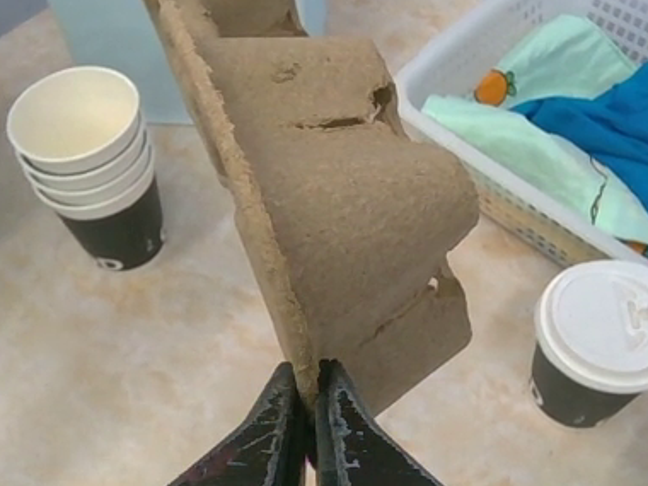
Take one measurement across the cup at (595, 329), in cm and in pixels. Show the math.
Physical size ≈ 8.5 cm
Opposite edges: (561, 274), (637, 396)
Apparent size = √((637 − 561)² + (396 − 274)²) = 144 px
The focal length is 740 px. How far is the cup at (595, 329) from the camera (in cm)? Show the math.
Distance from the camera = focal length × physical size / apparent size = 740 × 8.5 / 144 = 43.7 cm
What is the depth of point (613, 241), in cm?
49.4
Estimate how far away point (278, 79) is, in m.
0.156
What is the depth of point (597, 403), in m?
0.464
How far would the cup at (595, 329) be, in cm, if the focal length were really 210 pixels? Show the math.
Distance from the camera = focal length × physical size / apparent size = 210 × 8.5 / 144 = 12.4 cm
